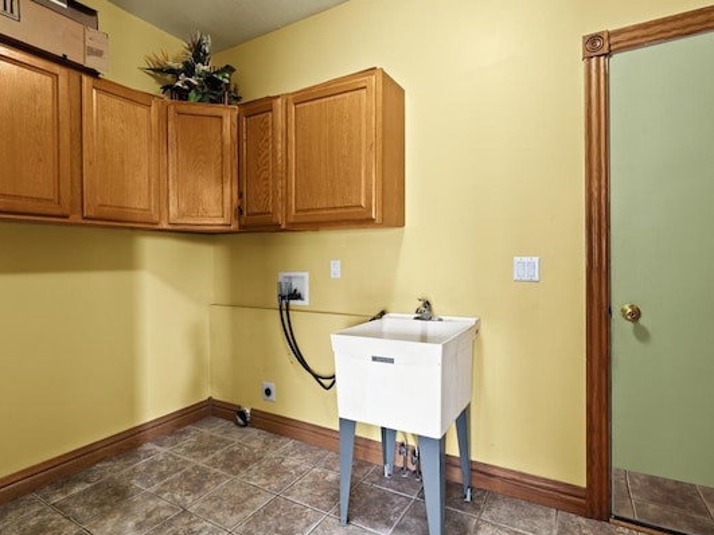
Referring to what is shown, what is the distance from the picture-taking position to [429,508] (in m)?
1.51

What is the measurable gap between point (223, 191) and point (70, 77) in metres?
0.86

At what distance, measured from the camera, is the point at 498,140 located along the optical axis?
1.92 m

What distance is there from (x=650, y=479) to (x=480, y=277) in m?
1.10

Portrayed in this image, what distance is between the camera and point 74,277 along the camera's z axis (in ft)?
7.35

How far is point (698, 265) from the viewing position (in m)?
1.56

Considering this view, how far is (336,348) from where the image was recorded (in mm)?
1693

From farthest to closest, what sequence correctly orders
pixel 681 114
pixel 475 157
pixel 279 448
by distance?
pixel 279 448 → pixel 475 157 → pixel 681 114

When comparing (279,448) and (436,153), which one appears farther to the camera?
(279,448)

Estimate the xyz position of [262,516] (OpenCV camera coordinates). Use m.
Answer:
(-0.42, 1.12, 1.80)

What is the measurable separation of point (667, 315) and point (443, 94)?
4.71 ft

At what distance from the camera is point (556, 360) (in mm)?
1817

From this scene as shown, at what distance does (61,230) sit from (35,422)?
39.7 inches

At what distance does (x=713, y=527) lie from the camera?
1.56 m

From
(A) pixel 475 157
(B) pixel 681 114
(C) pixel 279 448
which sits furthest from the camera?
(C) pixel 279 448

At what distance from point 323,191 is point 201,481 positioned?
5.36ft

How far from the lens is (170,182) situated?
7.53 ft

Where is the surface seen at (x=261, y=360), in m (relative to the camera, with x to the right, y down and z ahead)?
(-0.65, 0.64, 2.75)

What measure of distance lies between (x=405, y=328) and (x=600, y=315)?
89cm

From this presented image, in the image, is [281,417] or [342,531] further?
[281,417]

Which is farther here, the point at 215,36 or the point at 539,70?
the point at 215,36

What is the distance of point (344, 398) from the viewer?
1699 millimetres

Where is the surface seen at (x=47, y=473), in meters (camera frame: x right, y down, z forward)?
(-1.60, 1.07, 2.08)
